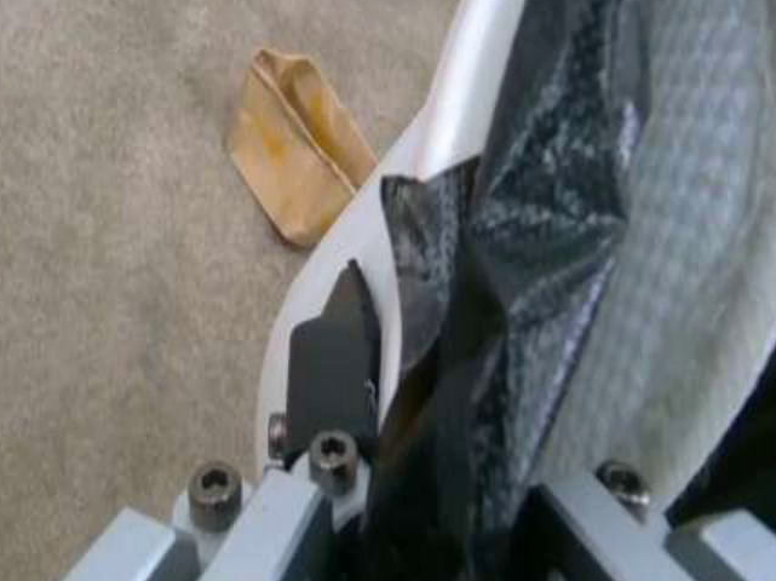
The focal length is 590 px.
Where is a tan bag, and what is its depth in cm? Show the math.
Position in the image: (292, 160)
Endpoints: (241, 176), (348, 110)
Apparent size = sqrt((348 - 241)^2 + (176 - 110)^2) = 126 px
Actual size: about 12.6 cm
Distance = focal length * actual size / apparent size = 590 * 12.6 / 126 = 59.0 cm
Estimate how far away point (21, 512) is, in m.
0.389
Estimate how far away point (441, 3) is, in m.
1.021
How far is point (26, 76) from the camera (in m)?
0.546
